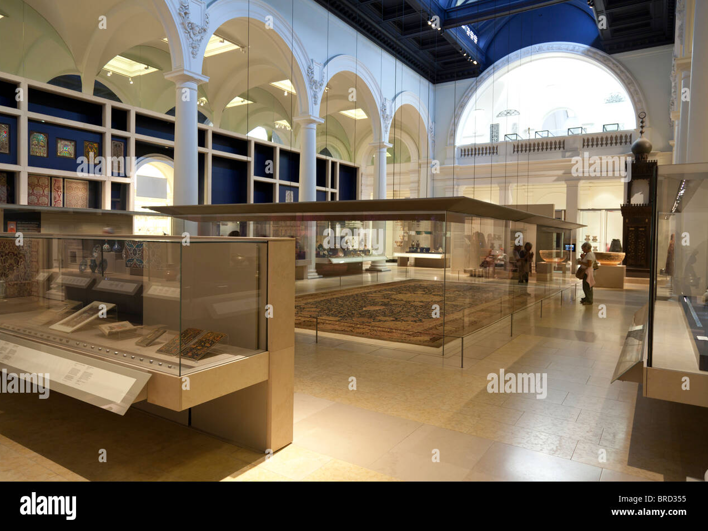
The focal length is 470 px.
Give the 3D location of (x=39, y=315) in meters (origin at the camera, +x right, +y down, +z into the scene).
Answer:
(-2.69, 0.43, 3.97)

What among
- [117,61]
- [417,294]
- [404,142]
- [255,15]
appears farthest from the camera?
[404,142]

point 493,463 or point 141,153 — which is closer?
point 493,463

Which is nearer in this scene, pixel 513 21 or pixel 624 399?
pixel 624 399

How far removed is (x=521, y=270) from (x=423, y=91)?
18.6m

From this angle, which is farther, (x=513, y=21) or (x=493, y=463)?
(x=513, y=21)

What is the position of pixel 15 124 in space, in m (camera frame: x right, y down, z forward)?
(-7.41, -3.08, 10.17)

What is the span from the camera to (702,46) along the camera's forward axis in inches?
258

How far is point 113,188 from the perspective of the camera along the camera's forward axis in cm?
1262

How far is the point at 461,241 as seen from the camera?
22.6ft

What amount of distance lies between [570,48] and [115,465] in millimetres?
26396

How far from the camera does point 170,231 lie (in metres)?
11.8

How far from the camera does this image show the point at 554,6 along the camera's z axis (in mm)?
23831

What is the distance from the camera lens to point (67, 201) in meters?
11.3

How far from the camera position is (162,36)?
1494cm

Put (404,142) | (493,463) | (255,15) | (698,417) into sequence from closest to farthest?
(493,463), (698,417), (255,15), (404,142)

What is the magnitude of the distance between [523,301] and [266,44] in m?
12.1

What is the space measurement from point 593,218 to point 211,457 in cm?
2623

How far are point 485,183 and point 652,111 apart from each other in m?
8.21

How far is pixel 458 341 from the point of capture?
23.6ft

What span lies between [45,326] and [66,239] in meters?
0.77

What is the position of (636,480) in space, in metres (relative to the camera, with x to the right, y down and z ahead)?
(1.86, 1.42, 3.08)

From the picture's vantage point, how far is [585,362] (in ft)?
20.2
